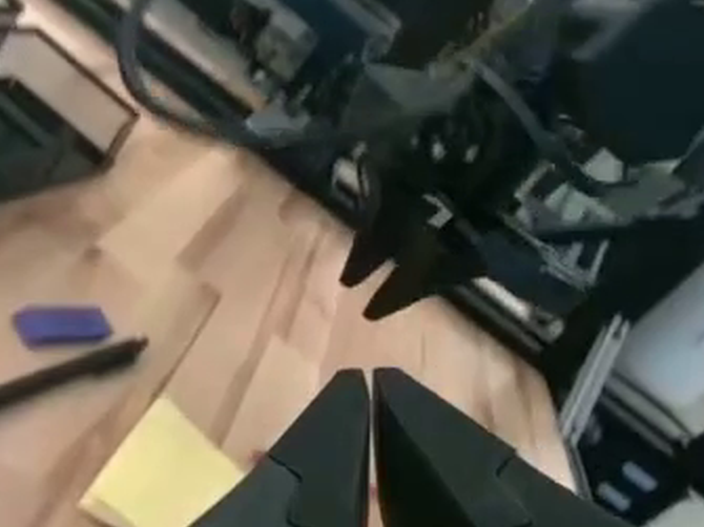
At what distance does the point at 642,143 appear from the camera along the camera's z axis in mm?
289

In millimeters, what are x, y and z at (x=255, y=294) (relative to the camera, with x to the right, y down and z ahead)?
(-74, 24, 514)

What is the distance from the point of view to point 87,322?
367mm

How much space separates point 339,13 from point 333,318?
613 mm

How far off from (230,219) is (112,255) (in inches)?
6.26

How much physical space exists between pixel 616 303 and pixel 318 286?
381 millimetres

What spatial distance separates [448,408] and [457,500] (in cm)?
2.5

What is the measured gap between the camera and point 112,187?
1.639ft

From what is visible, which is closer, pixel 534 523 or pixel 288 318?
pixel 534 523

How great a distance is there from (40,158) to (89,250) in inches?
3.18

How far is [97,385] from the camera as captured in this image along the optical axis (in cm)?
34.0

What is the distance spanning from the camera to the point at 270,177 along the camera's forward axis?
2.368 feet

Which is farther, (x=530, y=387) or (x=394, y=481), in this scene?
(x=530, y=387)

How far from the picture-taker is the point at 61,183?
1.507ft

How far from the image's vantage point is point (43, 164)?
1.474 feet

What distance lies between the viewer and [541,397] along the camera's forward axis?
2.387ft

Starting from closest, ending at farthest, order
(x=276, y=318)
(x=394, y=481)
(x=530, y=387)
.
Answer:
(x=394, y=481)
(x=276, y=318)
(x=530, y=387)

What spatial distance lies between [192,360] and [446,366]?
29.3 cm

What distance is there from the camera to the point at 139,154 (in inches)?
22.42

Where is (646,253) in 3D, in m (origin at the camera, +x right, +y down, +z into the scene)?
(0.321, -0.011, 0.767)

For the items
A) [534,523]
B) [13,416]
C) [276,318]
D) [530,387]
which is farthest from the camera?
[530,387]

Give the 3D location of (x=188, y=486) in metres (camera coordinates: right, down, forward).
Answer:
(-0.079, 0.107, 0.321)
